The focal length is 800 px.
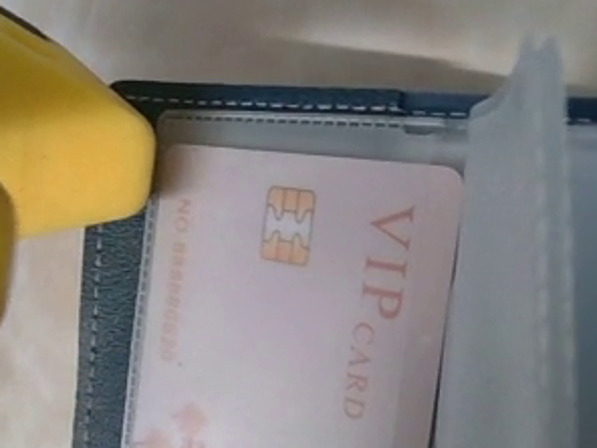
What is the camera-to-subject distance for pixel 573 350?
0.099 meters

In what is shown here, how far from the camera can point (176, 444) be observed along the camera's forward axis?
0.433 feet

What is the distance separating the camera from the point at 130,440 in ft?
0.455

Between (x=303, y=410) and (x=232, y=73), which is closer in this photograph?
(x=303, y=410)

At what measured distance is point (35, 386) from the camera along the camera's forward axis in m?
0.216

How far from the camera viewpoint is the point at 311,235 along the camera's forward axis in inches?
4.67

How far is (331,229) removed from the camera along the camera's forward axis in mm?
117

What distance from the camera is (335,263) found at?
0.116m

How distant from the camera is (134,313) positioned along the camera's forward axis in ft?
0.453

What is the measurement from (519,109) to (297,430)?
0.185 feet

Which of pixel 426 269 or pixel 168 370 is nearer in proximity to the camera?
pixel 426 269

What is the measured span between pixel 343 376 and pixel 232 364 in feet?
0.067

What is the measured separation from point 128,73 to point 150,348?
7.8cm

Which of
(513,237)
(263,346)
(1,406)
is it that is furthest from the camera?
(1,406)

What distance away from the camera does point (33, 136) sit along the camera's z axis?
0.412ft

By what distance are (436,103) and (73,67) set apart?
6.0 cm

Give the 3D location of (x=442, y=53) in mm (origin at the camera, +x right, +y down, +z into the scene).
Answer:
(22, -26, 121)

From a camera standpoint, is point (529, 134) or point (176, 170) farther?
point (176, 170)

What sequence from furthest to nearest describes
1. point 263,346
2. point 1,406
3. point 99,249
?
1. point 1,406
2. point 99,249
3. point 263,346

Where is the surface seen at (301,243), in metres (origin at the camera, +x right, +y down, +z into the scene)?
(0.001, 0.003, 0.119)

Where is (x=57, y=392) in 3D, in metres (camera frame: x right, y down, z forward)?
(-0.063, 0.044, 0.207)
